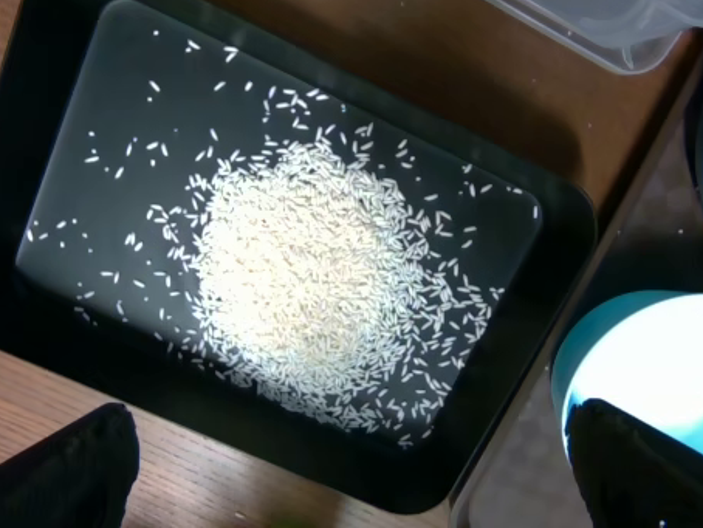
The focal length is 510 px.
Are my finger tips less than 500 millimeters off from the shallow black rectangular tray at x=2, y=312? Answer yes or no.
yes

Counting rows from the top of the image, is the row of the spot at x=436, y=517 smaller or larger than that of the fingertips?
larger

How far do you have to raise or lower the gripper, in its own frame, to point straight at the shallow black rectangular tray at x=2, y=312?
71 millimeters down

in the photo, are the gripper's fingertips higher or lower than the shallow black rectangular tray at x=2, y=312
lower

